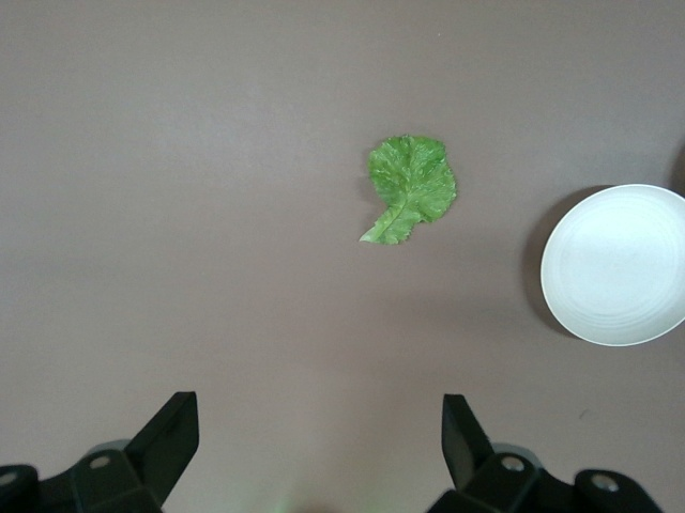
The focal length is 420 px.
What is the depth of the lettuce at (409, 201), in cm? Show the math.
Actual size: about 14.2 cm
Edges: (406, 238), (416, 136)
Size in the image = sqrt((416 - 406)^2 + (238 - 136)^2) = 102 px
Distance from the camera = focal length * actual size / size in the image = 420 * 14.2 / 102 = 58.5 cm
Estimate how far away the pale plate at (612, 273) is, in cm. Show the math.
Actual size: about 22.1 cm
Edges: (612, 187), (612, 345)
Size in the image = 345 - 187 = 158 px
Distance from the camera = focal length * actual size / size in the image = 420 * 22.1 / 158 = 58.7 cm
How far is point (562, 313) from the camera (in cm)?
58.4
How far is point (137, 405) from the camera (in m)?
0.674
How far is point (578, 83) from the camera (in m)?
0.549
